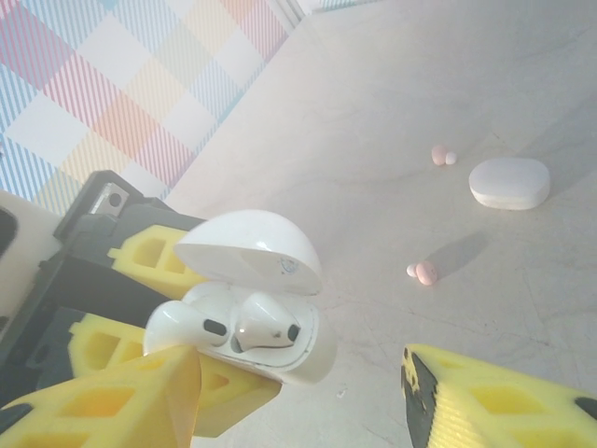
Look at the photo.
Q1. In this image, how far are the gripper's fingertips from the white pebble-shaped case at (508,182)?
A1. About 27.9 centimetres.

